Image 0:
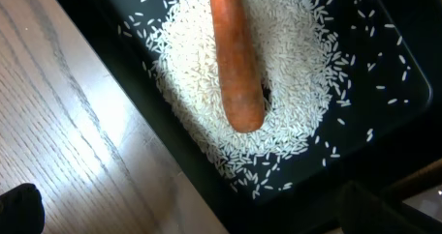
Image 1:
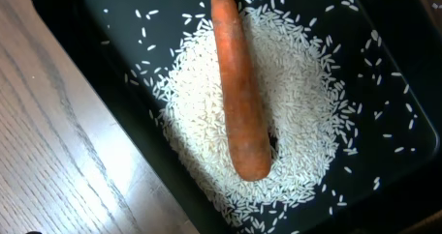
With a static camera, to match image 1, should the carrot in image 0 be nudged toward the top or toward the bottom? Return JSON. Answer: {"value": "toward the bottom"}
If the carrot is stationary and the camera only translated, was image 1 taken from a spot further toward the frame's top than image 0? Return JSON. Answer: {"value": "yes"}
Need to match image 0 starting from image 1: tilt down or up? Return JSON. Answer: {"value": "down"}
